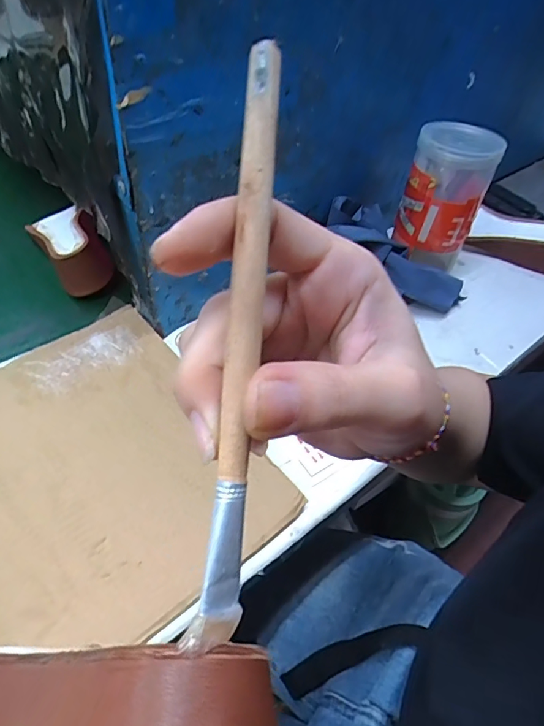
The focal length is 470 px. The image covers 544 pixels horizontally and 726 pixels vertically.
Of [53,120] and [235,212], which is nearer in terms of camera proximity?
[235,212]

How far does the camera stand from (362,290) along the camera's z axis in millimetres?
156

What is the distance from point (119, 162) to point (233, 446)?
0.314 meters

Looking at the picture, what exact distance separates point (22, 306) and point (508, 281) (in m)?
0.603

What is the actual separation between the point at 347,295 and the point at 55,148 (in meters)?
0.445

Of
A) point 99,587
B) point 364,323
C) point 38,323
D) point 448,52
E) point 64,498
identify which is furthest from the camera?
point 38,323

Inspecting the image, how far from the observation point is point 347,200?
549 millimetres

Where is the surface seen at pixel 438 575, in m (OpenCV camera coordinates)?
(0.170, 0.216, 0.481)

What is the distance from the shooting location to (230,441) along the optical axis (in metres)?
0.123

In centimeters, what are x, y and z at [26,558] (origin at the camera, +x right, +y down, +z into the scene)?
(-17.9, 14.2, 34.3)

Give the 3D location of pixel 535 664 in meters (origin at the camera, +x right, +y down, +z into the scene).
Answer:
(0.131, 0.150, 0.235)

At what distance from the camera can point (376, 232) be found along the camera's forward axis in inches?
21.23

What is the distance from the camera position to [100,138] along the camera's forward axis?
0.357m

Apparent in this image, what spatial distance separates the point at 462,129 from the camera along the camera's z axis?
51.1cm

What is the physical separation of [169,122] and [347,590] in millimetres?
447

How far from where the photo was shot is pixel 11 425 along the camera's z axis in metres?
0.415

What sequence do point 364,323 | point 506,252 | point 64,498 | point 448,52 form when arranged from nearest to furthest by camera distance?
1. point 364,323
2. point 64,498
3. point 448,52
4. point 506,252

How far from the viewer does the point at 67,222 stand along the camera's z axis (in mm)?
573

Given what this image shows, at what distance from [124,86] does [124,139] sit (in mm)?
36

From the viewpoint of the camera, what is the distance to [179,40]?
31.8 cm

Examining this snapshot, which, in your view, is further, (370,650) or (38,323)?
(38,323)

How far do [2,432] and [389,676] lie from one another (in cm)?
38.3
